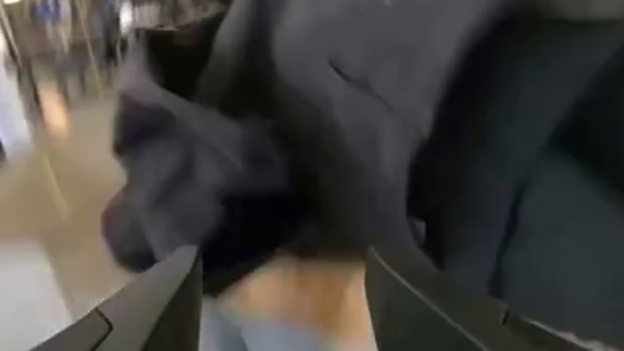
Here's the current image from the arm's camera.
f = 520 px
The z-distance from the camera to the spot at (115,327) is 6.5 centimeters.
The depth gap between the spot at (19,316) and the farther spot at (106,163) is 26.7 centimeters.
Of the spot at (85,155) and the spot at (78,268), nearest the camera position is the spot at (78,268).
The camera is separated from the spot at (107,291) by 43.5 centimeters.
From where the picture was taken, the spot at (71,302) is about 39.6 centimeters away.
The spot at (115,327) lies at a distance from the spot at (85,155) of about 69.1 centimeters.
